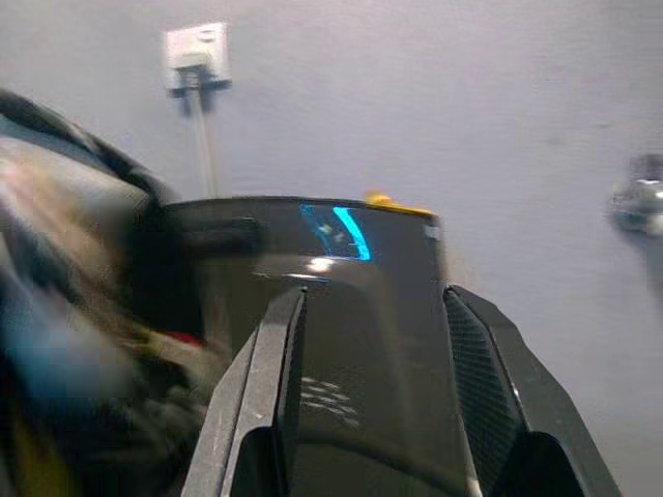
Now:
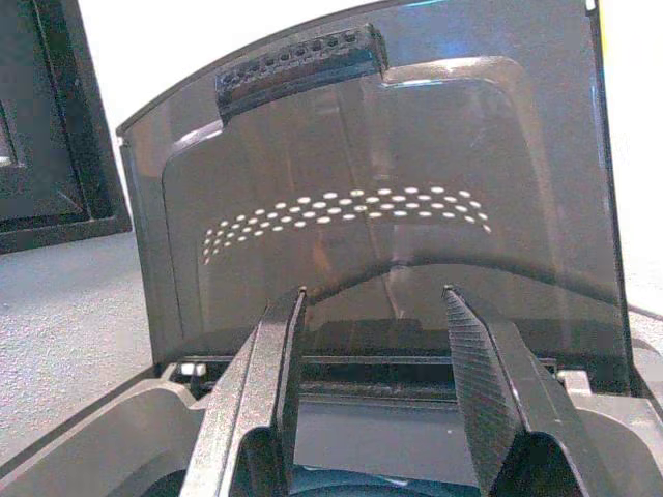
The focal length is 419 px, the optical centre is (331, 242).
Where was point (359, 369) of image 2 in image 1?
out of view
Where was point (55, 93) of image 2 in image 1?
out of view
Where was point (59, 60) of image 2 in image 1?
out of view
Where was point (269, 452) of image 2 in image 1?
on the gripper
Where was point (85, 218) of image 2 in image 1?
out of view
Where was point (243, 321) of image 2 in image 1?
out of view
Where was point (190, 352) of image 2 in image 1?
out of view
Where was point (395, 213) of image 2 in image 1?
hidden
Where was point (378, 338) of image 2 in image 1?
out of view
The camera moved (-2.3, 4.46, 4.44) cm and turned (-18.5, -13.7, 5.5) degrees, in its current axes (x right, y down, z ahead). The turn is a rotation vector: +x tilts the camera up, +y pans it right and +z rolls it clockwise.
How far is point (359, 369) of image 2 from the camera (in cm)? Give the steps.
Match in image 1: out of view, so can't triangulate
Estimated depth ≈ 35.3 cm
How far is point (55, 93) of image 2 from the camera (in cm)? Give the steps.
Match in image 1: out of view, so can't triangulate
Estimated depth ≈ 54.4 cm
